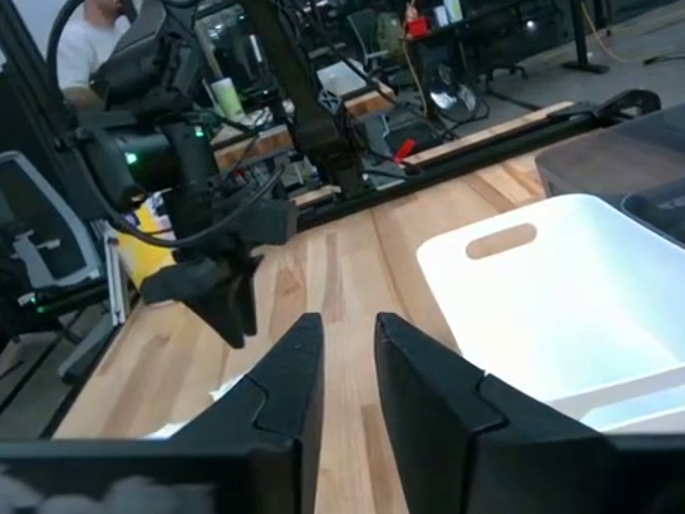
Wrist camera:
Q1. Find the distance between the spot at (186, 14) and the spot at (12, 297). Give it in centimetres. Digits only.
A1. 62.3

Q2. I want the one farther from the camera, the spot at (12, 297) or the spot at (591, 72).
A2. spot at (591, 72)

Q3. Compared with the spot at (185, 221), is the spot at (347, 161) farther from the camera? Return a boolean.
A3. true

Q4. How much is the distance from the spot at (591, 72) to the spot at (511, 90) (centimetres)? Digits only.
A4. 63.0

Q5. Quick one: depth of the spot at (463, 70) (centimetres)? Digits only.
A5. 413.0

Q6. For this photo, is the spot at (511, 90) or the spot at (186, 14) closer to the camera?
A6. spot at (186, 14)

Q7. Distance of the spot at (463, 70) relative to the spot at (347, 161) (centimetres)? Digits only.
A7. 382.8

